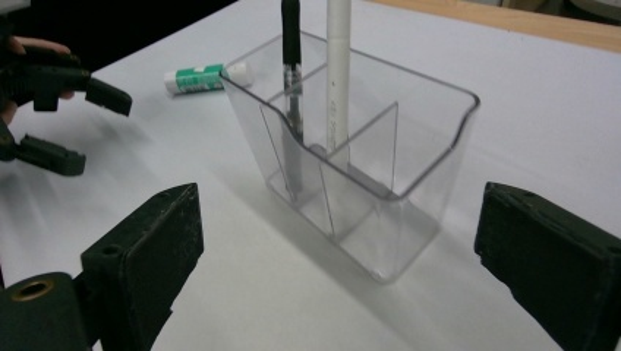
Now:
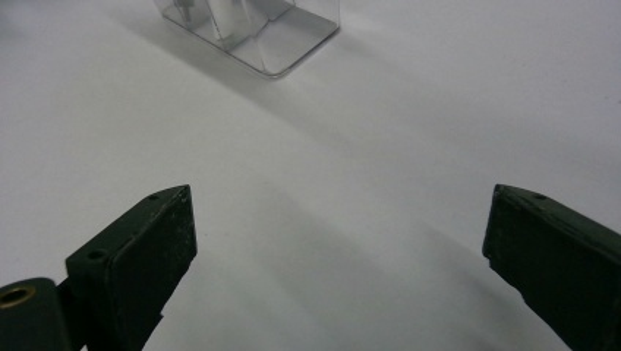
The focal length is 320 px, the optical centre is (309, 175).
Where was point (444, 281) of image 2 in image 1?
out of view
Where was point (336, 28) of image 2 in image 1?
[436, 225]
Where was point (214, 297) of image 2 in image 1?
out of view
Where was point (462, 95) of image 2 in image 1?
hidden
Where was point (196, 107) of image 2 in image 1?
[313, 307]
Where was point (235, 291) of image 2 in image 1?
out of view
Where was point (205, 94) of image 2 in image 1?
[320, 291]
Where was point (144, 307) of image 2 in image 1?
on the gripper
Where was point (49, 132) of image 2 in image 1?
[175, 315]
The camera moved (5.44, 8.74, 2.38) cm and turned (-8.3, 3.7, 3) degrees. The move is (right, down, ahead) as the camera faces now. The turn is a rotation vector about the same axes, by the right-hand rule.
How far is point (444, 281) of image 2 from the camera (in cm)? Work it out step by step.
Same point in image 1: out of view, so can't triangulate
Depth by eye ≈ 11.1 cm
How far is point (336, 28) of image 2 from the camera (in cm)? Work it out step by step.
Same point in image 1: (436, 225)
Lens distortion: small
Corrected for the turn = (436, 225) rotated by (8.3, -3.7, -3) degrees = (413, 172)
Parallax in y = 172 - 28 = 144 px
Pixels from centre = 172 - 175 = -3 px
Depth = (focal length * move down - pixels from centre * move ahead) / parallax = (320 * 8.74 - (-3) * 2.38) / 144 = (2796.8 - (-7.14)) / 144 = 2803.94 / 144 = 19.5 cm
